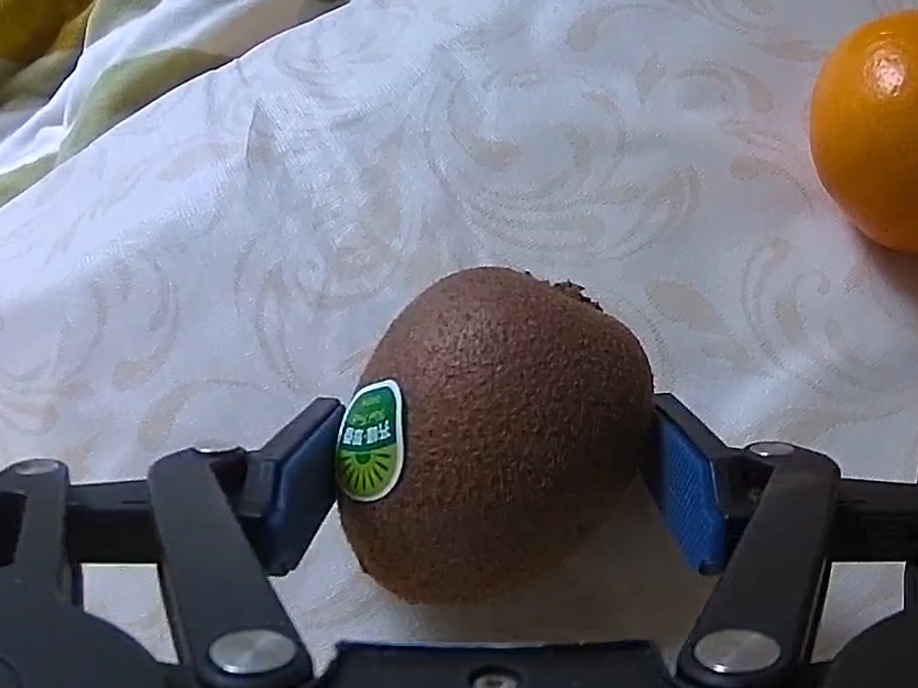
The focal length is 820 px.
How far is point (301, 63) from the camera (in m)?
0.232
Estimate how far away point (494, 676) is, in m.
0.062
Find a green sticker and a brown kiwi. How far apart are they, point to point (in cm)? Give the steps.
Green sticker: at (371, 440), depth ≈ 13.0 cm
Brown kiwi: at (500, 435), depth ≈ 12.6 cm
Difference in the image plane ≈ 2.1 cm
Depth difference = 13.0 − 12.6 = 0.4 cm
Straight-line distance = √(difference in the image plane² + depth difference²) = √(2.1² + 0.4²) = 2.1 cm
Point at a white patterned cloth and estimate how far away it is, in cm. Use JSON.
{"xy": [494, 77], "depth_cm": 21.3}
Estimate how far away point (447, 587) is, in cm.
12.6
